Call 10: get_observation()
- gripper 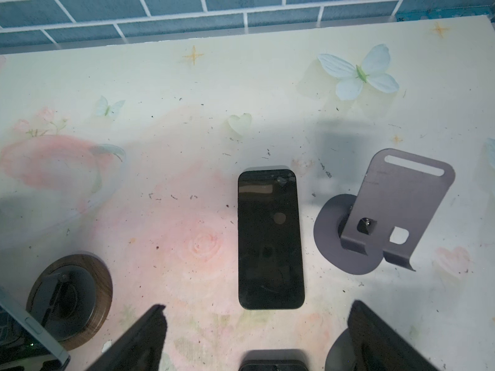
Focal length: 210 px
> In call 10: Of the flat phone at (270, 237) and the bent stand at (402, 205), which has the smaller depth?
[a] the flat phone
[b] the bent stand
b
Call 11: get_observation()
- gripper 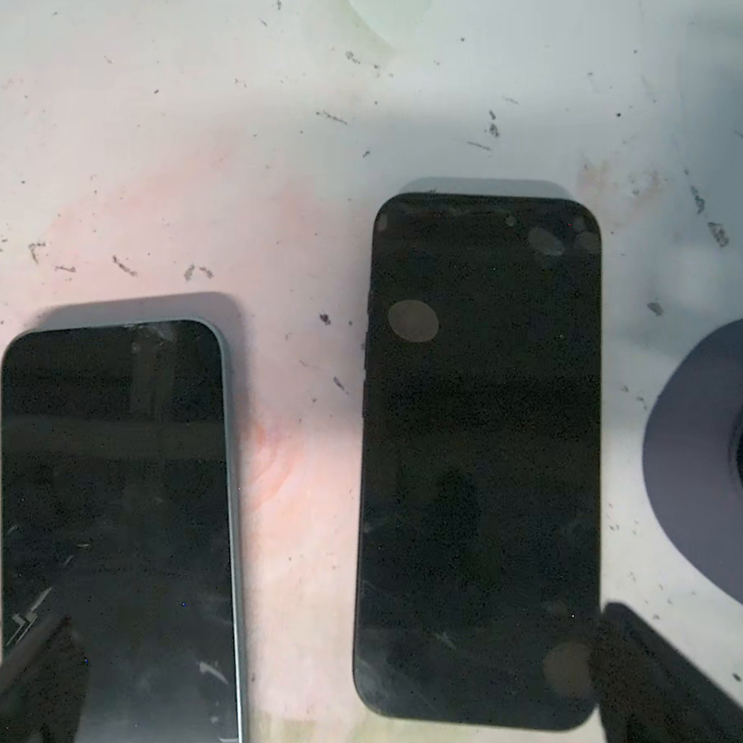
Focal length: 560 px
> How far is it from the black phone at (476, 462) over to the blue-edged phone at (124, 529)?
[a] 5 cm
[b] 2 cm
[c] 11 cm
c
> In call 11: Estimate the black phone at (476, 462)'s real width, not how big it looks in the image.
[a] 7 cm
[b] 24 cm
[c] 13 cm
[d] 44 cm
a
